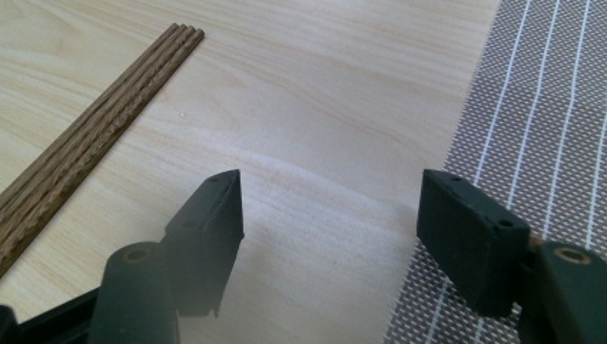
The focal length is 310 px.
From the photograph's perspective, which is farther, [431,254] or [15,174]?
[15,174]

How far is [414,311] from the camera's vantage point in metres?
0.100

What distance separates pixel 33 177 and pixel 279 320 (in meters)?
0.121

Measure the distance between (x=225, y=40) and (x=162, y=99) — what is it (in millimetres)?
46

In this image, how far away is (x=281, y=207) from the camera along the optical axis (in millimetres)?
121

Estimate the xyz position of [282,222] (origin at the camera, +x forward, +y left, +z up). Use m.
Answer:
(0.118, 0.008, -0.019)

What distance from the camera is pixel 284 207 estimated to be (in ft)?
0.396

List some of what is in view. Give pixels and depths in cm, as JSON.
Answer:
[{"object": "placemat", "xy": [531, 116], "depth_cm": 12.7}, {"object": "chopsticks", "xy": [88, 136], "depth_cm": 14.0}]

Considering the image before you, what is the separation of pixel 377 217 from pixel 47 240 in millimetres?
130

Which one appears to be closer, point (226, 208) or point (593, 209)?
point (226, 208)

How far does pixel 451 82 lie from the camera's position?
139 millimetres

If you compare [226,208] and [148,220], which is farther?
[148,220]

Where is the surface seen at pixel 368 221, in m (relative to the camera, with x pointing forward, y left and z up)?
(0.115, -0.024, -0.018)

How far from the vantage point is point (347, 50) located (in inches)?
6.04

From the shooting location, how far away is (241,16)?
17.2 centimetres

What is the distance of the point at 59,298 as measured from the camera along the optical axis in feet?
0.371

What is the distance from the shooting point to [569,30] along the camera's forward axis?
145mm

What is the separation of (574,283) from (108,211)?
0.483ft
